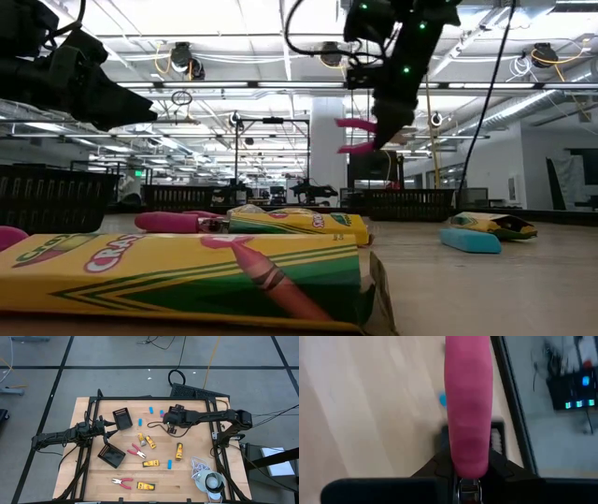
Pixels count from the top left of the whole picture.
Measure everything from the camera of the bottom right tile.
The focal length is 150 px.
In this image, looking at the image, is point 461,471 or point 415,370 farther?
point 415,370

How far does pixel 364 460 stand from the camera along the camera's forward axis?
184 mm

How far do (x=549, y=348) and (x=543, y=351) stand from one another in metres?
0.135

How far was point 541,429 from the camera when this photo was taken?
1.936 metres

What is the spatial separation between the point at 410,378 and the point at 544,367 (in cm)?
235.3

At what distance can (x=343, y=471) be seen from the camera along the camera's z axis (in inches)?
6.81

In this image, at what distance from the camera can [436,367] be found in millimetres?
242

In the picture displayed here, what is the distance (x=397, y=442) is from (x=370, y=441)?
0.108 feet

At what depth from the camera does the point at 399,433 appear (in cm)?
20.8

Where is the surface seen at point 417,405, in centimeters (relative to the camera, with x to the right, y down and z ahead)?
(-4.7, -2.3, 22.3)

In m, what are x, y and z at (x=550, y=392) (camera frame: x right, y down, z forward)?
(1.393, -0.393, 2.079)

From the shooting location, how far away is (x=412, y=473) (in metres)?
0.213

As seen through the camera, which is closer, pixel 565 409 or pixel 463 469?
pixel 463 469

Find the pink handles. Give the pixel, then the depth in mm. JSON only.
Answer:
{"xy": [467, 462], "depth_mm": 66}

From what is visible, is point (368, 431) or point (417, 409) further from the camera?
point (417, 409)

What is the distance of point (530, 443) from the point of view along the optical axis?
0.335m

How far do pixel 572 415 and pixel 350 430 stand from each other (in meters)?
3.045

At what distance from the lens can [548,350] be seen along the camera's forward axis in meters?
2.086
